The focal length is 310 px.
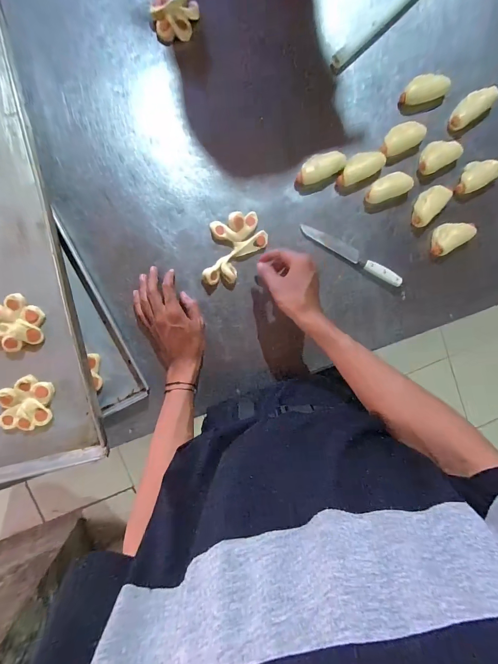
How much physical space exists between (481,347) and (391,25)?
6.035ft

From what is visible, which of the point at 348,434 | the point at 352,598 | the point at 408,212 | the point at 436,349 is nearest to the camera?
the point at 352,598

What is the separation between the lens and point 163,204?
1.768 feet

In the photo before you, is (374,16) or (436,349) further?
(436,349)

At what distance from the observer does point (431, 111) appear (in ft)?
1.925

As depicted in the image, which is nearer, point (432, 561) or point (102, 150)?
point (432, 561)

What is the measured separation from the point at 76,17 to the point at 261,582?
799 millimetres

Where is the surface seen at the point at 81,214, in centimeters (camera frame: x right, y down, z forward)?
(-27.9, -19.6, 52.3)

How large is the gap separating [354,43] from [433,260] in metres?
0.408

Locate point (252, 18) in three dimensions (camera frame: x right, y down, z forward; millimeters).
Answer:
(6, -535, 537)

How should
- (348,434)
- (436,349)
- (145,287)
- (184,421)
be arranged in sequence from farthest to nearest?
(436,349) → (145,287) → (184,421) → (348,434)

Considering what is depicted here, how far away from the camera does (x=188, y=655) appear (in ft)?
0.632

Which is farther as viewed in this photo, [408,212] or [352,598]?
[408,212]

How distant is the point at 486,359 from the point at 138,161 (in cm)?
214.1

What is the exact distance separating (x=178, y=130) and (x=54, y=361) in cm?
44.0

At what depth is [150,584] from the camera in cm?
27.1

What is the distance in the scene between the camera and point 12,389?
1.596 feet

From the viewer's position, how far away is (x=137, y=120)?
1.746 feet

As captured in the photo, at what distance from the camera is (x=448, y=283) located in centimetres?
61.5

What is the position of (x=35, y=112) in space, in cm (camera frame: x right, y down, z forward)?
(-34.4, -35.5, 50.8)

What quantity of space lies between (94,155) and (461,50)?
68.0 centimetres

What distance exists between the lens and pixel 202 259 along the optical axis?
55.4cm

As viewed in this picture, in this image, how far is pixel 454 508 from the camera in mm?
247
